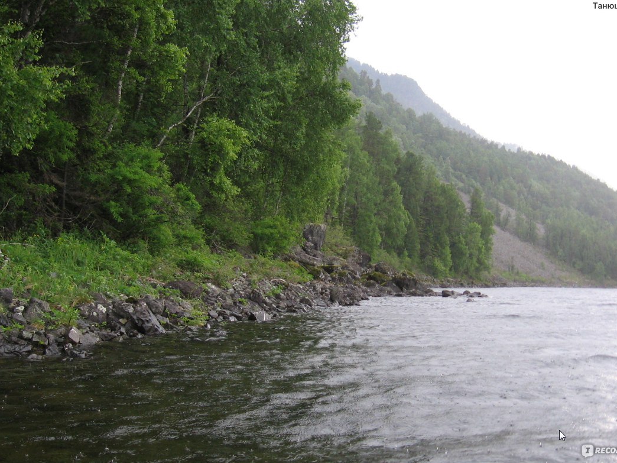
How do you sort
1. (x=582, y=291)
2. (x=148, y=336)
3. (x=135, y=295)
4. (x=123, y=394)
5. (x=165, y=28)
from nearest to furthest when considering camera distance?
(x=123, y=394) → (x=148, y=336) → (x=135, y=295) → (x=165, y=28) → (x=582, y=291)

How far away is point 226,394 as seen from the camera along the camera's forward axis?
622 centimetres

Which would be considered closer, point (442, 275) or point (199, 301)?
point (199, 301)

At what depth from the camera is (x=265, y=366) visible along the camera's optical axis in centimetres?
787

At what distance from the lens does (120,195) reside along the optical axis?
1524 centimetres

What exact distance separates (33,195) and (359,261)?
36.6m

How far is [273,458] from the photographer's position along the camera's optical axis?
4267mm

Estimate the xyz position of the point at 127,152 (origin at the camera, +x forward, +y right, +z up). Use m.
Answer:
(15.53, -5.94, 2.59)

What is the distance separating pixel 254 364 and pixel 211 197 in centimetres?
1640

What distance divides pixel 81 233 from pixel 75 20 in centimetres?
666

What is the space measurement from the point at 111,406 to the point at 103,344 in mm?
4006

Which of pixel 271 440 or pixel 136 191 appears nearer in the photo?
pixel 271 440

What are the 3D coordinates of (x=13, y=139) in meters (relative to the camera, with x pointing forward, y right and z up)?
(11.42, -7.12, 2.22)

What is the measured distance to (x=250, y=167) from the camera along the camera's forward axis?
77.3 feet

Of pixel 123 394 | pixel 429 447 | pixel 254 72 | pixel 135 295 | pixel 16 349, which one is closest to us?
pixel 429 447

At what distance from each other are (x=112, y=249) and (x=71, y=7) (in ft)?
24.5

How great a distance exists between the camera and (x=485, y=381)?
7.33 meters

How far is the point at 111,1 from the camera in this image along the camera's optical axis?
14.2m

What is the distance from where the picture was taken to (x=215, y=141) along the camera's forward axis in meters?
18.2

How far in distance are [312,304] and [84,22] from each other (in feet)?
43.1

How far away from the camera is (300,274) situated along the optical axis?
86.9ft

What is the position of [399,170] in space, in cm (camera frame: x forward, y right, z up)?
(7767, 1518, 1020)
